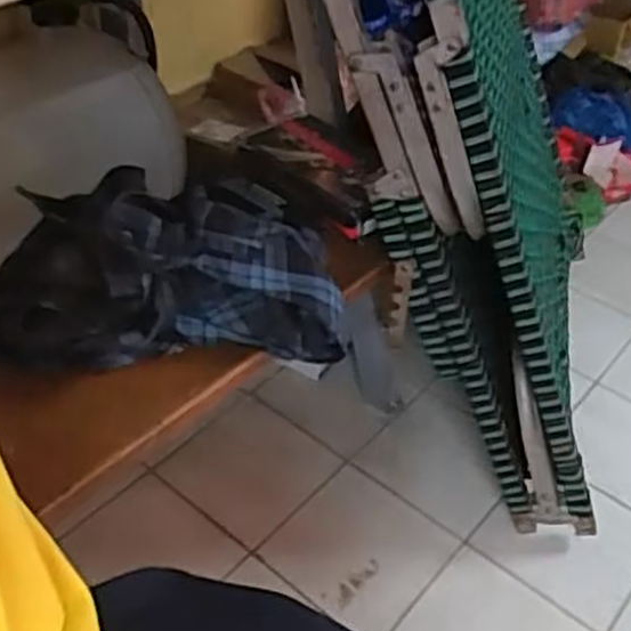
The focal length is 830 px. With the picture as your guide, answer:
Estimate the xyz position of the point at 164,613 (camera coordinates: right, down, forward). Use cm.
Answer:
(-8.5, 16.6, 48.4)

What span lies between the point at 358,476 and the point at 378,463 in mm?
35

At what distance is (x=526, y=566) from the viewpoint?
1.13 metres

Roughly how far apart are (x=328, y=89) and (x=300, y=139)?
0.12 m

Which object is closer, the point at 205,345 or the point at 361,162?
the point at 205,345

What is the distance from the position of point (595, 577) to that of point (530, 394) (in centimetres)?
29.4

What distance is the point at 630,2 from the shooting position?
102.89 inches

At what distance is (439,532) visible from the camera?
116.7 cm

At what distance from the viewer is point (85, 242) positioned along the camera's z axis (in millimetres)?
725

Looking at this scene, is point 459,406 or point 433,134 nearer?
point 433,134

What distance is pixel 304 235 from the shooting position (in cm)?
84.9

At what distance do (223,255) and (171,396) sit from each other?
136 millimetres

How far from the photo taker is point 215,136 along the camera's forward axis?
172.6 cm

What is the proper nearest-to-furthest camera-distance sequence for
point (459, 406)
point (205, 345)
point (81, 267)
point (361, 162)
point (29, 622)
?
point (29, 622) → point (81, 267) → point (205, 345) → point (361, 162) → point (459, 406)

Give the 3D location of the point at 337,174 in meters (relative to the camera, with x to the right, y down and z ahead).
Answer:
(0.027, -0.178, 1.023)

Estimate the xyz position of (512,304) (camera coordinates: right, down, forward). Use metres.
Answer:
(0.218, -0.015, 0.917)

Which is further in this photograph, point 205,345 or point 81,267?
point 205,345

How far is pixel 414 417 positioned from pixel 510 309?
1.416 feet

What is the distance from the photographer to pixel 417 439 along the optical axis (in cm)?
128.0

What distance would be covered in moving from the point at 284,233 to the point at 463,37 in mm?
253

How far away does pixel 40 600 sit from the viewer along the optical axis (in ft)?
1.24

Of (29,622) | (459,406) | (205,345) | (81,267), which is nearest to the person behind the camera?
(29,622)

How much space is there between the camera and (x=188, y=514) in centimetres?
117.8
